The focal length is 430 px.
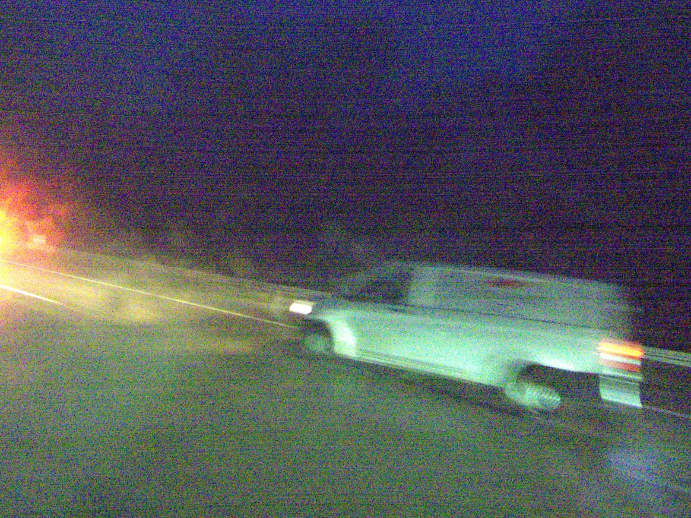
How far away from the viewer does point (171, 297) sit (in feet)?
44.5

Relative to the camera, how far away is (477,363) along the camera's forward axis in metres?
5.82

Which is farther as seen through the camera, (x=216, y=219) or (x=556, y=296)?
(x=216, y=219)

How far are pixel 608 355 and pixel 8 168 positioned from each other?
5451cm

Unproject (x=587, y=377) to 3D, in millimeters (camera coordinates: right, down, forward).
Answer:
(2944, 1399, 5263)

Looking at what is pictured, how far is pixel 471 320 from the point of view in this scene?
593 centimetres

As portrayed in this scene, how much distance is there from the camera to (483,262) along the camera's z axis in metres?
6.10

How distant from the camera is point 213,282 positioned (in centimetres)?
2158

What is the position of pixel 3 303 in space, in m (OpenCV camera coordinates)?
(-6.95, 0.87, 8.41)

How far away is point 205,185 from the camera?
144 ft

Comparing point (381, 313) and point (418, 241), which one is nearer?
point (381, 313)

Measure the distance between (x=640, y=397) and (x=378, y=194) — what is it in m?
16.9

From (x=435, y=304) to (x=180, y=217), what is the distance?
4104 cm

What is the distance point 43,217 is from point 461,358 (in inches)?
2113

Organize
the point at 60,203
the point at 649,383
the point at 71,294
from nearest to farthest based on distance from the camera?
the point at 649,383 → the point at 71,294 → the point at 60,203

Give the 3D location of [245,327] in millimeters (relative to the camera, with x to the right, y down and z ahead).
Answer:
(-2321, 1526, 9751)

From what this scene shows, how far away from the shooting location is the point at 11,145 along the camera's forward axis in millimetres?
43152

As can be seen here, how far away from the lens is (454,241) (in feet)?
76.4

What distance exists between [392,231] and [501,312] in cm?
1675

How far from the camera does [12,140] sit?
43121mm

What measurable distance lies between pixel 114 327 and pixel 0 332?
1.76 m

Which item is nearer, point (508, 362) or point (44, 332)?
point (508, 362)

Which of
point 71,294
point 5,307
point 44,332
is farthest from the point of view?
point 71,294
